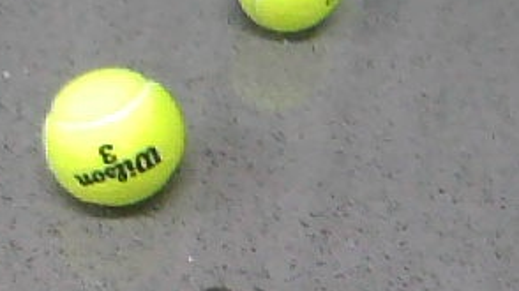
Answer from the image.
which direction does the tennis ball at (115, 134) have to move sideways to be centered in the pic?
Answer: Right
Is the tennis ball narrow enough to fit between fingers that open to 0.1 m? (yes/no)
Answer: Yes
